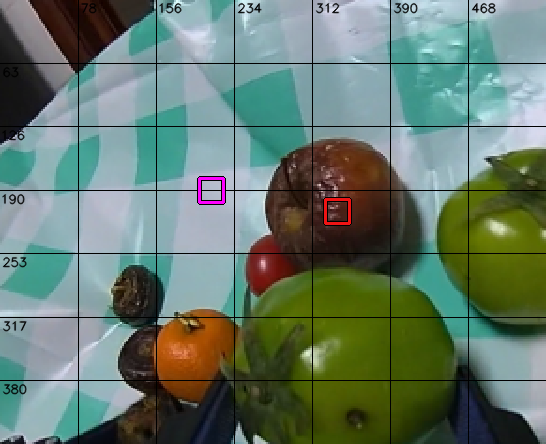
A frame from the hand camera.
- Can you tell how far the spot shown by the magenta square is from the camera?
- 266 mm
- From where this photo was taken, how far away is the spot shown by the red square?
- 164 mm
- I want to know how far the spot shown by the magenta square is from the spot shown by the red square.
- 122 mm
